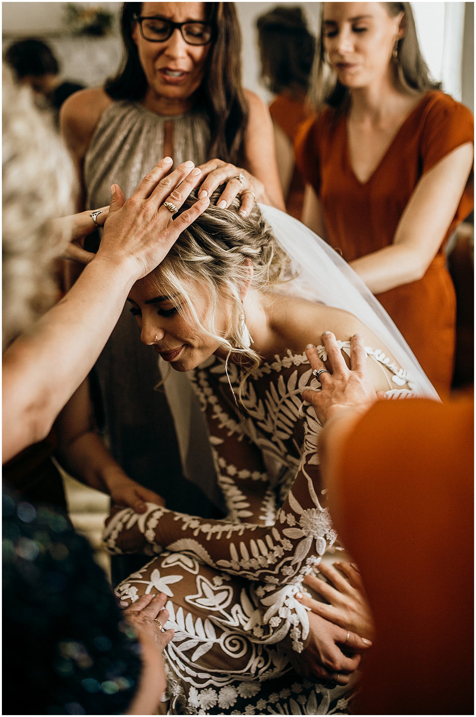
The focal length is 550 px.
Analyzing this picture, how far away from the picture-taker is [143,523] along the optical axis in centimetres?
102

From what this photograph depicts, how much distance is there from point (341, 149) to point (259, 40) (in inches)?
27.7

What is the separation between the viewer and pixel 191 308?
0.88 meters

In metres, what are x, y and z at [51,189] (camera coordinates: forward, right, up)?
(0.65, -0.22, 0.20)

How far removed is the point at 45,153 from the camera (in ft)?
2.16

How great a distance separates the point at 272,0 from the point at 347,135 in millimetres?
705

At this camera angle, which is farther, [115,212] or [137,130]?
[137,130]

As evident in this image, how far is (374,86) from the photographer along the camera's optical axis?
1388mm

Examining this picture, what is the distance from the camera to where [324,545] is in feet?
2.89

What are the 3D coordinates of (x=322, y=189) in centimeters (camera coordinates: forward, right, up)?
(152, 24, 47)

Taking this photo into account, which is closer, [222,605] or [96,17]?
[222,605]

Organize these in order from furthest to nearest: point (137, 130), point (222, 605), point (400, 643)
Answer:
point (137, 130) → point (222, 605) → point (400, 643)

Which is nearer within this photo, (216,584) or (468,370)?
(216,584)

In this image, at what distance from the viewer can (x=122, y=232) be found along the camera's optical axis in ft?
2.48

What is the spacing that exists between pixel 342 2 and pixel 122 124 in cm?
59

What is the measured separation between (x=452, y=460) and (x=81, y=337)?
426mm

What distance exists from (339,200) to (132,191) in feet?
1.96

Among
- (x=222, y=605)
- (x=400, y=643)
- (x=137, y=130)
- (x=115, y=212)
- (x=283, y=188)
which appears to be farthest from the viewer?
(x=283, y=188)

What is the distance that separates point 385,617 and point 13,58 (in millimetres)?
2108

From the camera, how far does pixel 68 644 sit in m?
0.55

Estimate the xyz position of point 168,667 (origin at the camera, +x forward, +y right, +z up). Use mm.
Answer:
(878, -111, -495)

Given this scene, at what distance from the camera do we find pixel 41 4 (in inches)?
75.0

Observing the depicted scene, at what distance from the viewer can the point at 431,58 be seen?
154 centimetres
